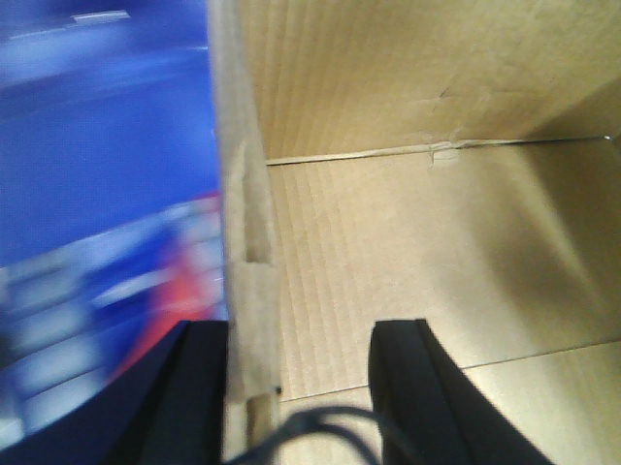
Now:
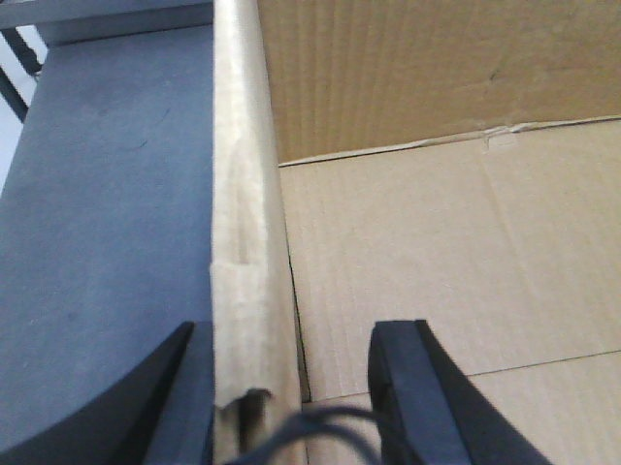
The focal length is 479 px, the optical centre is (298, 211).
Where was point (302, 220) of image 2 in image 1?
hidden
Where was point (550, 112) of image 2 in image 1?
[490, 130]
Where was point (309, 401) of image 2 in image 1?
hidden
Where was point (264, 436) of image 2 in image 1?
moved
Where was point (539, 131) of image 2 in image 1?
[479, 147]
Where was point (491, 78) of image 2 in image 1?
[441, 96]
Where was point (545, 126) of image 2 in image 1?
[485, 142]
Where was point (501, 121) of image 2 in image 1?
[446, 136]
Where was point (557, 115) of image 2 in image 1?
[496, 133]
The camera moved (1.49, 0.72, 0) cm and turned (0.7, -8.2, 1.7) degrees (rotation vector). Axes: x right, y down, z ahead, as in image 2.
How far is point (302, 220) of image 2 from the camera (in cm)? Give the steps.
In image 1: hidden, so can't triangulate
Estimated depth ≈ 31.0 cm
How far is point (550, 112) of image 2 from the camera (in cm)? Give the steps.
In image 1: (490, 130)
Lens distortion: small
With the camera's turn undone = (490, 130) rotated by (-0.7, 8.2, -1.7) degrees = (572, 123)
Disparity in x = 572 − 550 = 22 px
Pixels from centre = 572 − 298 = 274 px
Depth = (focal length × move right − pixels from centre × move ahead) ÷ disparity = (479 × 1.49 − 274 × 0) ÷ 22 = (713.71 − 0) ÷ 22 = 713.71 ÷ 22 = 32.4 cm
